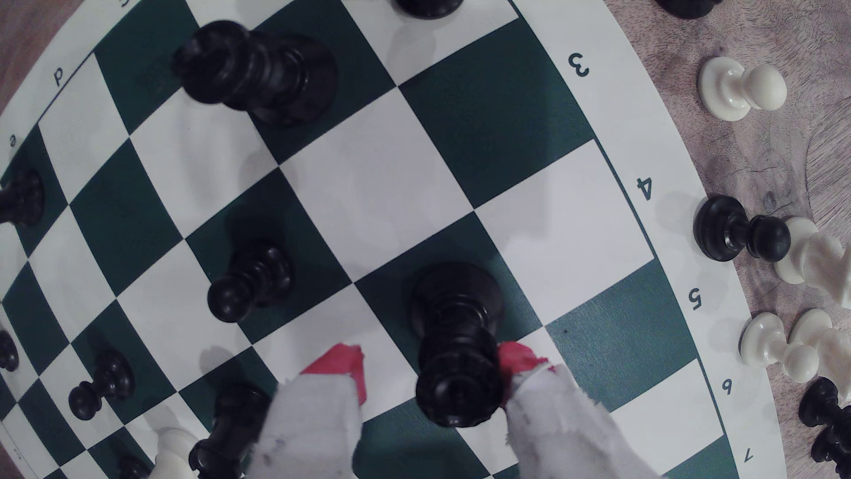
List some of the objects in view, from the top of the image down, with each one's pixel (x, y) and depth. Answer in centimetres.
black chess pawn: [288, 80]; 11.0 cm
white chess piece: [729, 91]; 12.2 cm
black chess pawn: [22, 200]; 12.7 cm
black chess pawn: [722, 229]; 13.1 cm
green white chessboard: [181, 250]; 14.3 cm
white chess piece: [814, 258]; 12.4 cm
black chess pawn: [259, 273]; 13.2 cm
black chess pawn: [457, 309]; 12.1 cm
white chess piece: [814, 328]; 14.1 cm
white chess piece: [763, 343]; 14.0 cm
black chess pawn: [113, 378]; 14.5 cm
black chess pawn: [819, 405]; 14.7 cm
black chess pawn: [240, 410]; 14.2 cm

